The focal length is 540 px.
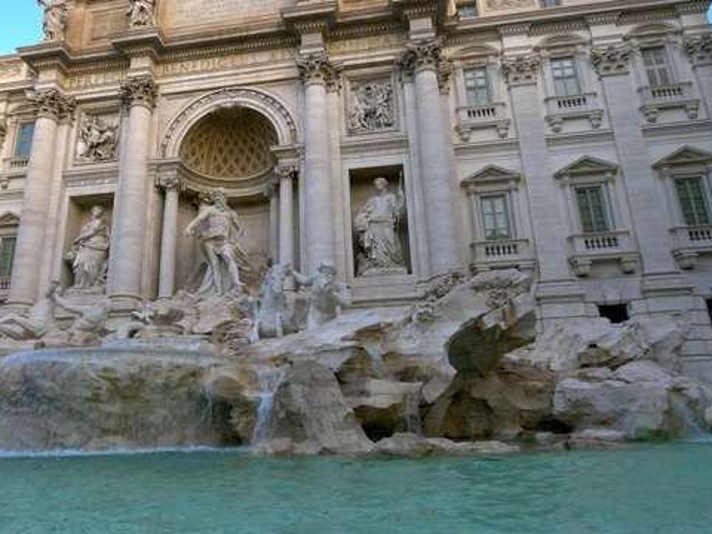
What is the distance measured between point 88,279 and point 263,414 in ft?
42.2

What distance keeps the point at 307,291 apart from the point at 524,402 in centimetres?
595

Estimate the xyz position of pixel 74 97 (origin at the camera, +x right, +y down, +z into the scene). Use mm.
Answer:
(-10385, -6275, 19293)

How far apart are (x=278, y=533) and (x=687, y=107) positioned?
19.2 meters

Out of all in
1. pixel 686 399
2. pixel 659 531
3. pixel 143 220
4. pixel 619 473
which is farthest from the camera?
pixel 143 220

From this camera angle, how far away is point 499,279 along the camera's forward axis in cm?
916

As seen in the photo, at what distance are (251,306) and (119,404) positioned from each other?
5.29m

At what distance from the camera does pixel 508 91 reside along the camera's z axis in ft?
60.0

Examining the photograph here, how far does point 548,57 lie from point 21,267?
18778 millimetres

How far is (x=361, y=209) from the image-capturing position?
17.3 metres

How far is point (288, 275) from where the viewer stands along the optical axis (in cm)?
1159

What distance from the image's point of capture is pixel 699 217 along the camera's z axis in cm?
1666

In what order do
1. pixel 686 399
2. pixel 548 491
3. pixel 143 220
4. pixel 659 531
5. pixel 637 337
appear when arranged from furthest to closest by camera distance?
pixel 143 220, pixel 637 337, pixel 686 399, pixel 548 491, pixel 659 531

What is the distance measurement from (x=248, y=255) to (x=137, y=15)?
9.73m

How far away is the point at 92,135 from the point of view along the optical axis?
1899cm

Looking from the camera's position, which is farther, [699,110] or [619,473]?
[699,110]

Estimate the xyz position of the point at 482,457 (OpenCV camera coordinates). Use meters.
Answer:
(1.34, 2.02, 5.84)

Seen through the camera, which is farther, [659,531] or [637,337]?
[637,337]

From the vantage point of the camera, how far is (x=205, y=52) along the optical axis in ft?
62.5

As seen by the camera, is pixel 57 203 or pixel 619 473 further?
pixel 57 203

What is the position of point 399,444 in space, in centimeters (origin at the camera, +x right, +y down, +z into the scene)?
(47, 195, 600)

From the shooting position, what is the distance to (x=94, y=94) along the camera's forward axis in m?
19.3

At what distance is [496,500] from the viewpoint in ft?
11.9
